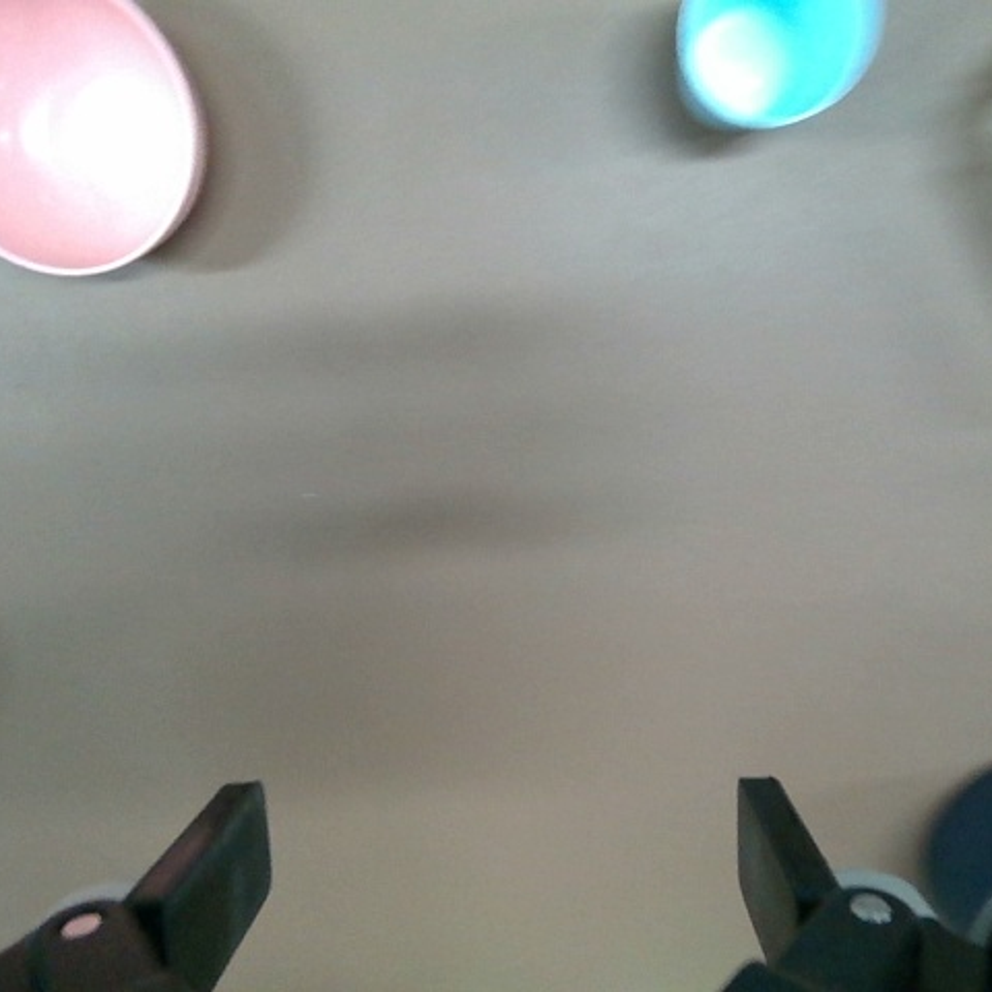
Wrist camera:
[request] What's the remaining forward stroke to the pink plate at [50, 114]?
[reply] About 10.7 inches
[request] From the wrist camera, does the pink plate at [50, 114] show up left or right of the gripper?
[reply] Left
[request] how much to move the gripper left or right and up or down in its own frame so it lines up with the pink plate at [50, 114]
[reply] Left: 9.7 inches / up: 8.9 inches
